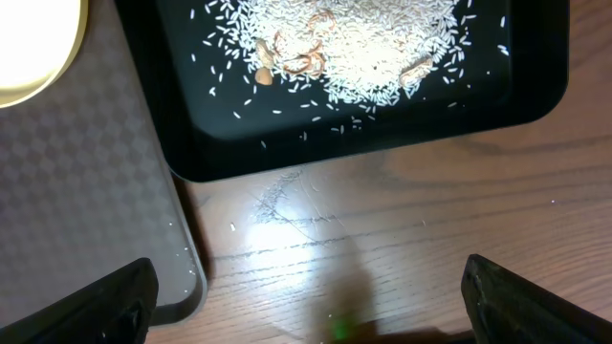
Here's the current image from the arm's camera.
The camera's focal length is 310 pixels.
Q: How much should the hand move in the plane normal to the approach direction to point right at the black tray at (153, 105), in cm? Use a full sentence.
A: To line the gripper up with the black tray at (153, 105) in its own frame, it should move 10.9 centimeters to the left and 2.1 centimeters up.
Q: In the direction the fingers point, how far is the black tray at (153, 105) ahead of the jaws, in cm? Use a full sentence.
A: The approach-axis offset between the TCP and the black tray at (153, 105) is 15.0 centimeters.
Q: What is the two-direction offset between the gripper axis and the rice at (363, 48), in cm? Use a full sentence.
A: To center the rice at (363, 48) on the tool axis, the gripper moves 4.4 centimeters to the right and 5.9 centimeters up.
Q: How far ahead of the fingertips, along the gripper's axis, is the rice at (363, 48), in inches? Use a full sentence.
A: Along the gripper's pointing direction, the rice at (363, 48) lies ahead of the fingertips by 6.8 inches.
